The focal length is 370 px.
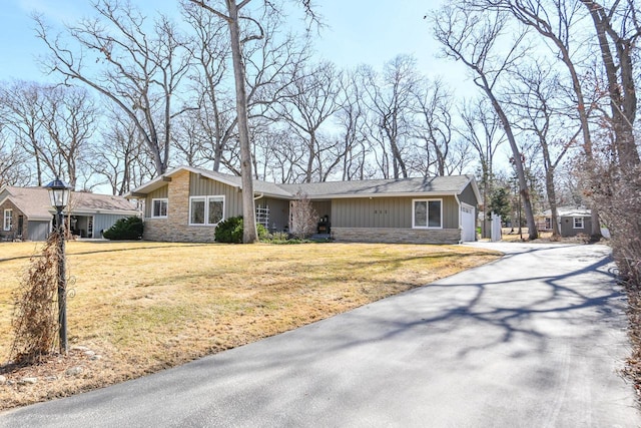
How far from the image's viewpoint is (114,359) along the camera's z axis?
3.36m

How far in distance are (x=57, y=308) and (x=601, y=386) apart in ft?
16.0

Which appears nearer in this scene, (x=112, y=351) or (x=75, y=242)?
(x=112, y=351)

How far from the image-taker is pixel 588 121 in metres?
8.04

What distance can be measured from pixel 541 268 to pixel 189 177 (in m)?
15.8

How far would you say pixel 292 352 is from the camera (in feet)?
11.5

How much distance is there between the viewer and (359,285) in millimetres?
6309

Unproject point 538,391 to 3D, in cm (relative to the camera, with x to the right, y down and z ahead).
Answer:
(156, 127, 265)

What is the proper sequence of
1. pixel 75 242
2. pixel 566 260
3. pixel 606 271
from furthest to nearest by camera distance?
pixel 75 242
pixel 566 260
pixel 606 271

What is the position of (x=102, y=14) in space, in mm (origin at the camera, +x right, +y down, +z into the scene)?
(-12094, -11065, 20531)

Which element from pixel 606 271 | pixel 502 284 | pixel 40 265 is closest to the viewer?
pixel 40 265

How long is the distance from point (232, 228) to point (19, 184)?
30.4 m

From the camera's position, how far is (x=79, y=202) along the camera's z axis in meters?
24.2

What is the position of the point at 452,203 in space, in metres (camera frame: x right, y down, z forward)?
(5.88, -0.45, 16.52)

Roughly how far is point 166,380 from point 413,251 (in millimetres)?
9257

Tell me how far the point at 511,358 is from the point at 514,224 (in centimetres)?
5405

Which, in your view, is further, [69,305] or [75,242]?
[75,242]

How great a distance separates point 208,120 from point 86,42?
1003 cm

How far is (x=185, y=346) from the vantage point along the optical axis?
3.64 meters

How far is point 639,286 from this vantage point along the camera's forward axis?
541 cm

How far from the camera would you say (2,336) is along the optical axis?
3793 millimetres

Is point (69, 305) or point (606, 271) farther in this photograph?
point (606, 271)

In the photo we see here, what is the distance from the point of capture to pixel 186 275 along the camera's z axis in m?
6.81
